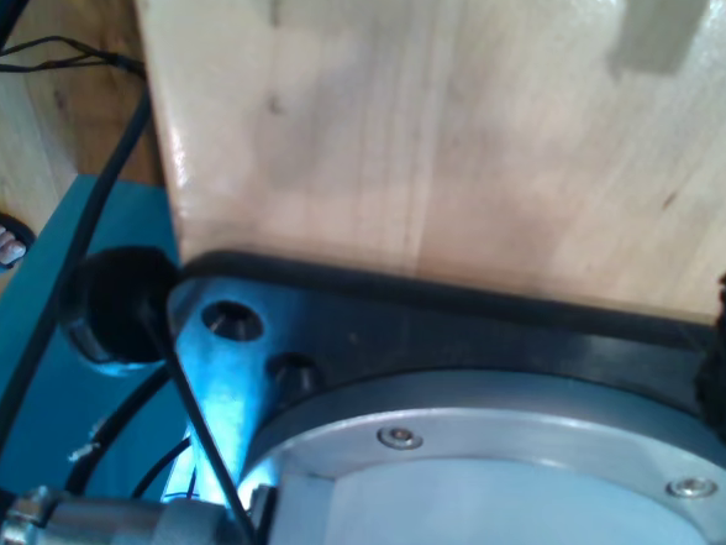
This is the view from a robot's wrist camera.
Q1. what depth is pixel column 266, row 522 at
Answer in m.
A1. around 0.146 metres

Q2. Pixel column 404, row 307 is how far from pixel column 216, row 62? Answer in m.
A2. around 0.052 metres

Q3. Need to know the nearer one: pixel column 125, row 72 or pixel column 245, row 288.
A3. pixel column 245, row 288

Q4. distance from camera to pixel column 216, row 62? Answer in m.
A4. around 0.108 metres

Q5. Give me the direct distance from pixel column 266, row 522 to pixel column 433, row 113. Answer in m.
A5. around 0.086 metres

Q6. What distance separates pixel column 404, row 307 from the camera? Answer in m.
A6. around 0.132 metres

